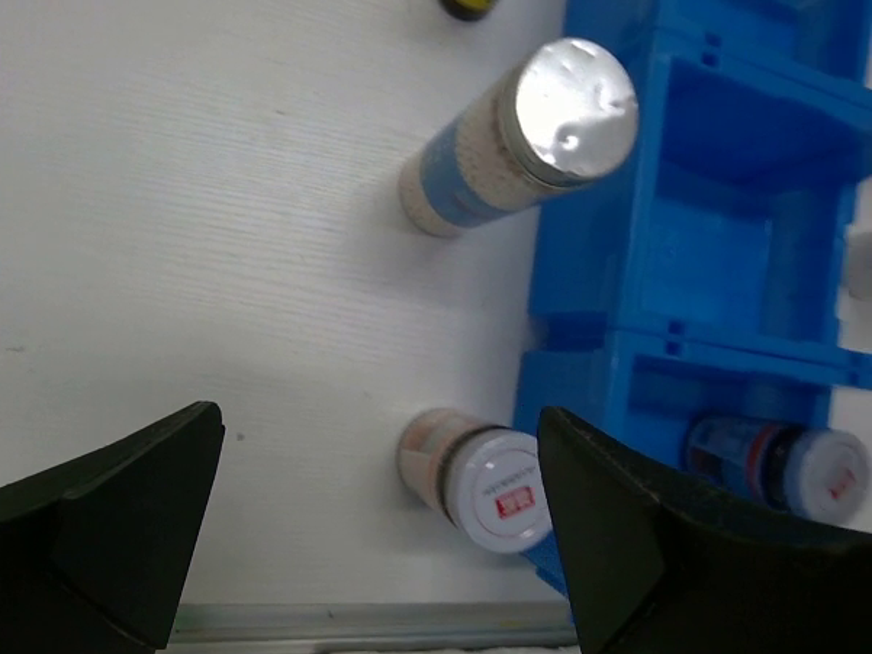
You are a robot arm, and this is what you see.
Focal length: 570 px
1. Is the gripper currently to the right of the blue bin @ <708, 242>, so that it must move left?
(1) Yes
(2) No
(2) No
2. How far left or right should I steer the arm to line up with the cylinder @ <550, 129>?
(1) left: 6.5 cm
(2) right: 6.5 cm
(2) right: 6.5 cm
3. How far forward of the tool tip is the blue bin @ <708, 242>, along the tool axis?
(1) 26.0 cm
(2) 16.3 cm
(1) 26.0 cm
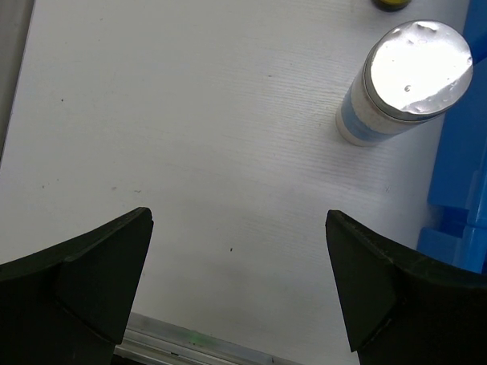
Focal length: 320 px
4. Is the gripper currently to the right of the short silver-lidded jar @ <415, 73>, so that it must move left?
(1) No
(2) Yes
(1) No
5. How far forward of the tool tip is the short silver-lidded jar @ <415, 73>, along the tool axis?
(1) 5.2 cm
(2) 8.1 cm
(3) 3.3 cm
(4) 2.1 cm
(2) 8.1 cm
